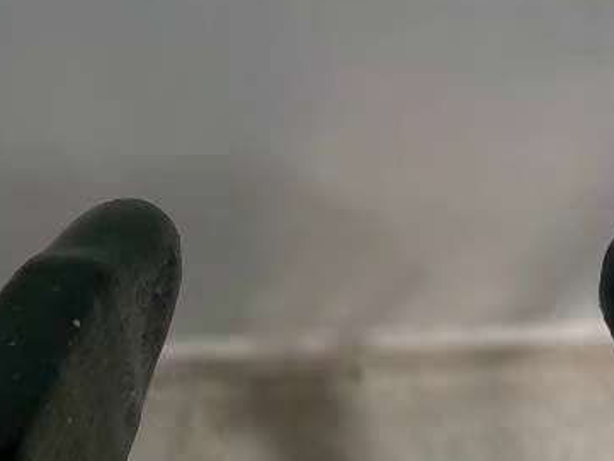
Order the spot at pixel [366, 106] and the spot at pixel [228, 38] by distance to the camera: which is closest?
1: the spot at pixel [366, 106] 2: the spot at pixel [228, 38]
-> 2: the spot at pixel [228, 38]
Length of the straight line joining the spot at pixel [157, 290] and the spot at pixel [310, 414]?
1: 0.712 metres 2: 1.440 metres
-> 1: 0.712 metres
Work out how far the spot at pixel [579, 85] is from the camera's viewpoint.
1: 0.222 metres 2: 0.344 metres
-> 2: 0.344 metres
i need the depth for the spot at pixel [548, 34]
1: 0.136 metres 2: 0.090 metres 3: 0.309 metres 4: 0.205 metres
-> 3: 0.309 metres
If I'm looking through this camera, how far away is the spot at pixel [157, 290]?
1: 0.160 metres 2: 0.095 metres
-> 2: 0.095 metres
